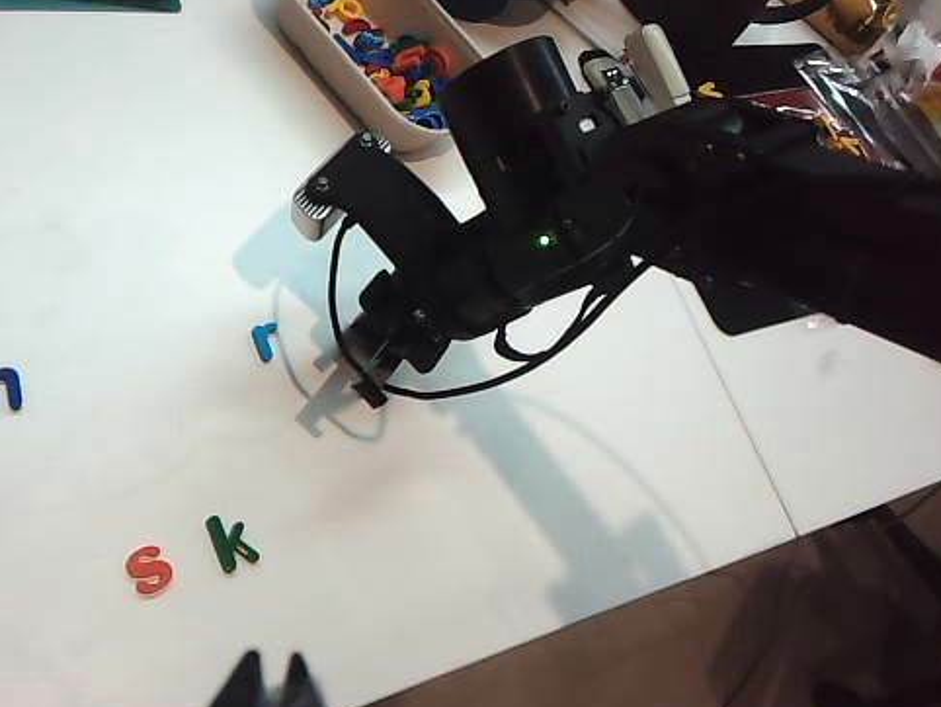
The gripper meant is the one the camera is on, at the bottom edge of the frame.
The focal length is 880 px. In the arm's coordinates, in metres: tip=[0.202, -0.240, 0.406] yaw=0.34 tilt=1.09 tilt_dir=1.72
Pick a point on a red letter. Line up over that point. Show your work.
Red letter: pixel (149, 571)
Going straight down, the gripper lands: below the image
Offset right in the image ≈ 0.036 m
Offset up in the image ≈ 0.117 m
Image right, in the arm's axes = (cos(yaw), sin(yaw)) = (cos(0.34), sin(0.34)) = (0.943, 0.333)
Image up, in the arm's axes = (-sin(yaw), cos(yaw)) = (-0.333, 0.943)
Move = offset right × image right + offset up × image up = 0.036 × (0.943, 0.333) + 0.117 × (-0.333, 0.943) = (-0.005, 0.122) m
Target = tip + move = (0.202, -0.240) + (-0.005, 0.122) = (0.197, -0.118) m
Length of the move = √((-0.005)² + 0.122²) = 0.122 m
Lined up to begin with (within 0.02 m)? 0.122 ≥ 0.02, so no
